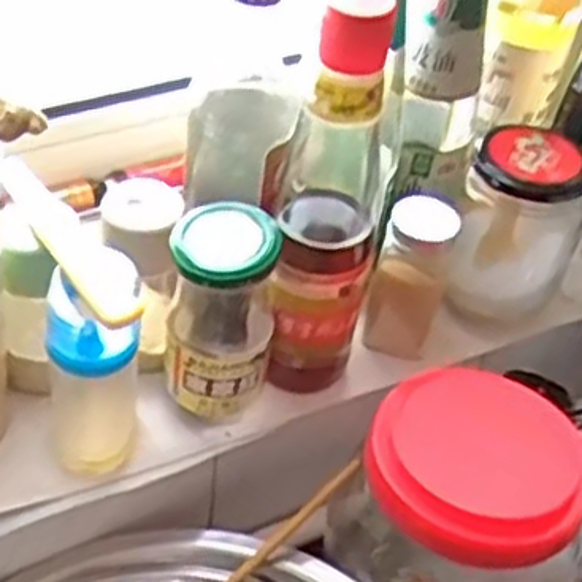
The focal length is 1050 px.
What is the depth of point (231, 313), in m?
0.571
